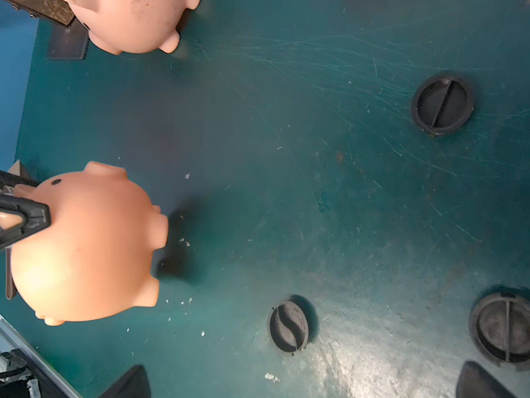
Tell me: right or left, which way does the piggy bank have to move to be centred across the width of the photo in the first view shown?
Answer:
Right.
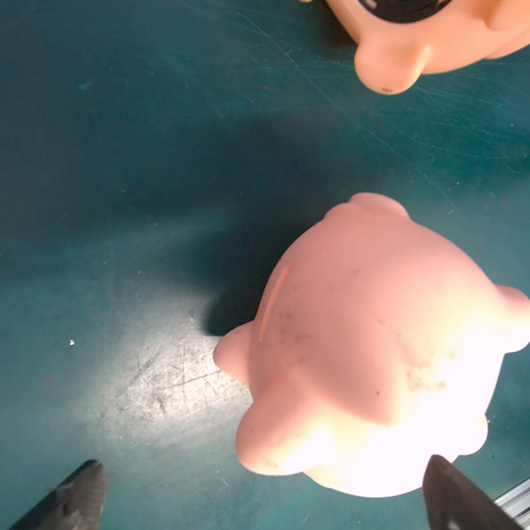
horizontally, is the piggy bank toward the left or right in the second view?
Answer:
Right.
